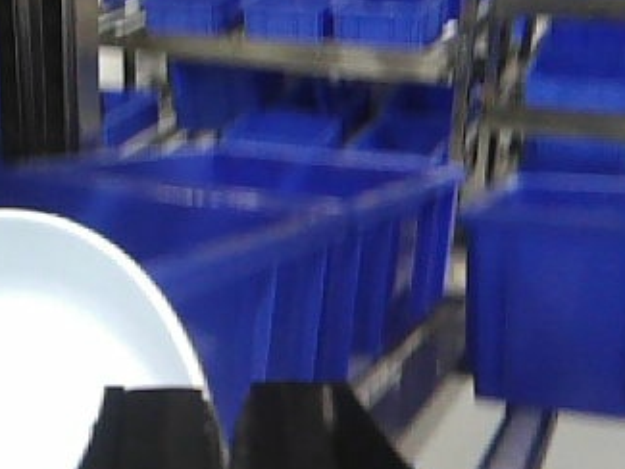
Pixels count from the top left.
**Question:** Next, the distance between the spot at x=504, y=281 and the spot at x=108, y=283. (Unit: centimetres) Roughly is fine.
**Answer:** 66

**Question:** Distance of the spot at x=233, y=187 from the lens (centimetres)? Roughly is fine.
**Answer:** 127

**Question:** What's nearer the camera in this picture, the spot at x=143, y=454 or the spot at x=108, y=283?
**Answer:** spot at x=143, y=454

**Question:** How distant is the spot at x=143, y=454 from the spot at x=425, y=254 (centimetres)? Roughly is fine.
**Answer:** 94

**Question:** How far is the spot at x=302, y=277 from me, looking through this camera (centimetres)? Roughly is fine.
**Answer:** 65

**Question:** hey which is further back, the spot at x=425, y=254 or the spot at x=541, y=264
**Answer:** spot at x=425, y=254

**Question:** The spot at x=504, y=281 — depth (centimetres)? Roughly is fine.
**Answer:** 85

